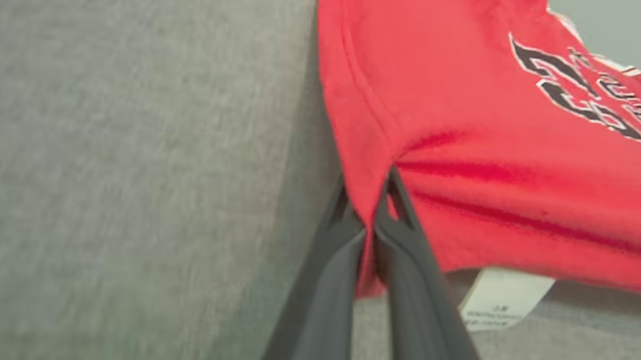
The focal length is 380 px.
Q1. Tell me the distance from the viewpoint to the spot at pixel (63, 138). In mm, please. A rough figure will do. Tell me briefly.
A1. The spot at pixel (63, 138) sits about 114 millimetres away.

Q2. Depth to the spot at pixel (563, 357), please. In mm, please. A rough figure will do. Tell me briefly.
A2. 151 millimetres from the camera.

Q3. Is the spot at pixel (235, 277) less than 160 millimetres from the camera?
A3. yes

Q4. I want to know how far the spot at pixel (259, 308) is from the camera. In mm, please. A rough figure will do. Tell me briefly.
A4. Close to 116 millimetres.

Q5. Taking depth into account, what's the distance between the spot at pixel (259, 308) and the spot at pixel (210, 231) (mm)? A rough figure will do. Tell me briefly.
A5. About 27 millimetres apart.

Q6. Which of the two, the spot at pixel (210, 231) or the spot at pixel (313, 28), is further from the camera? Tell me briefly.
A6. The spot at pixel (313, 28).

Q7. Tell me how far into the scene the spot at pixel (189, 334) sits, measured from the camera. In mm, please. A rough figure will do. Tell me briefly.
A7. The spot at pixel (189, 334) sits about 106 millimetres away.

